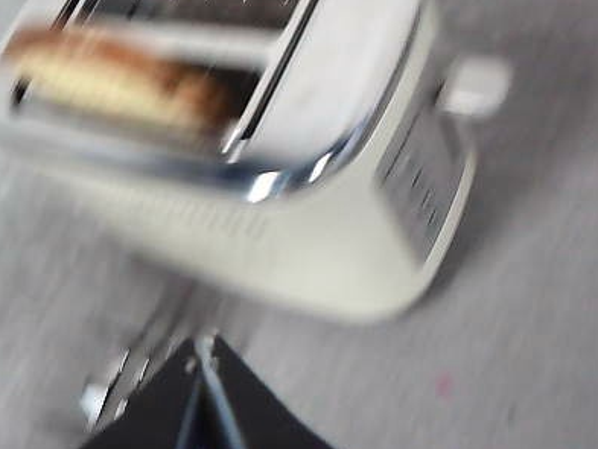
Tell me the sideways distance I'd have to cover to line up with the button at [473, 87]. Tell me briefly.
0.125 m right to line up with the button at [473, 87].
So is the toaster at [344, 242] left of the fingers, or right of them? Tell me briefly.
Right, judging by the image.
Approach-axis distance from fingertips to the button at [473, 87], please. Tell me briefly.
0.216 m from the fingertips.
How far above or below the gripper's pointing line does the button at [473, 87] sit in the in-hand camera? Tell me briefly.
It's 0.015 m up.
Along the gripper's pointing direction, would the toaster at [344, 242] lie beyond a 0.08 m advance?
yes
